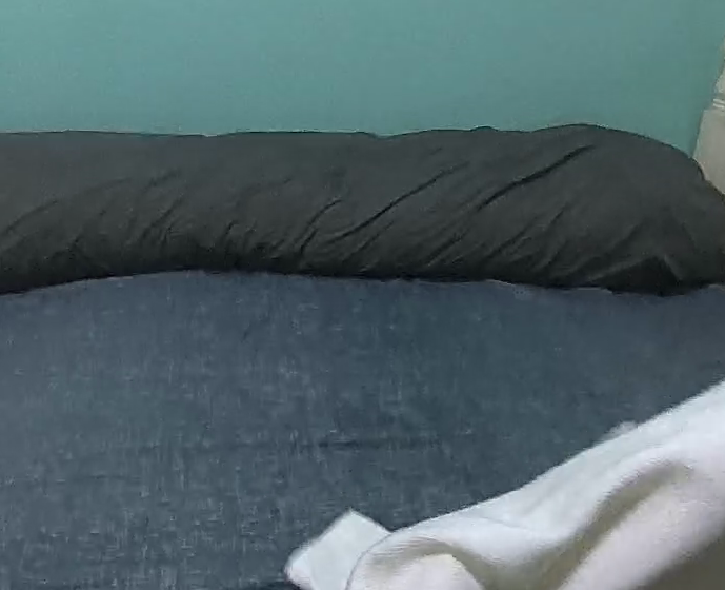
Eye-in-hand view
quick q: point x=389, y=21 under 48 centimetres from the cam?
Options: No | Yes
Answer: No
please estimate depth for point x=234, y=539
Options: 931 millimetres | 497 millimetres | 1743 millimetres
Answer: 497 millimetres
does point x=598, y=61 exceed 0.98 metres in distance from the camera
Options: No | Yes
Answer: Yes
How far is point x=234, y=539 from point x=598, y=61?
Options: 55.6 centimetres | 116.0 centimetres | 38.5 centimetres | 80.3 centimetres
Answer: 116.0 centimetres
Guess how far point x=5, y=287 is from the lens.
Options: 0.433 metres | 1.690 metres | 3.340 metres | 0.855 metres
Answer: 0.855 metres
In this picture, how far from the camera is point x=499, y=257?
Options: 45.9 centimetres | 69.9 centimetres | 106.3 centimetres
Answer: 106.3 centimetres
